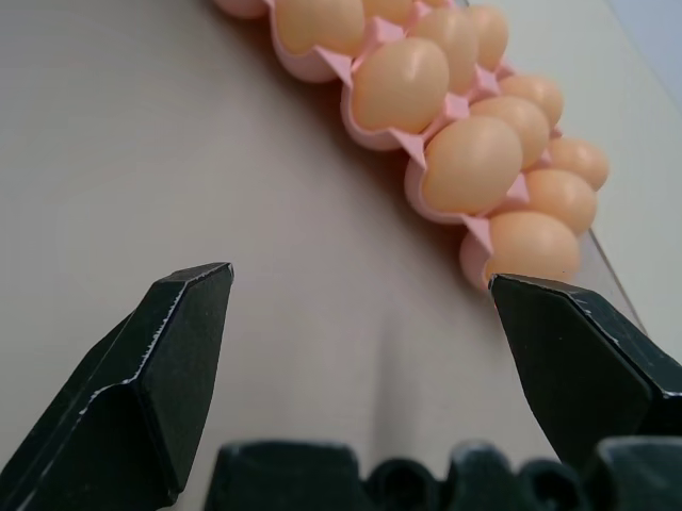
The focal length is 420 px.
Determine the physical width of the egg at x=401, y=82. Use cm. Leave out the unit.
4.0
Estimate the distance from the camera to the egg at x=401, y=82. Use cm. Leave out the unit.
16.9
